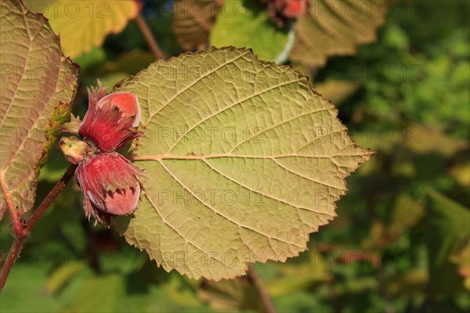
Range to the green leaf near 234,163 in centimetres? roughly 32.8 centimeters
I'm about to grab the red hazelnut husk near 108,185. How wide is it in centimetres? roughly 2.2 centimeters
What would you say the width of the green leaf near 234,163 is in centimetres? roughly 8.8 centimeters
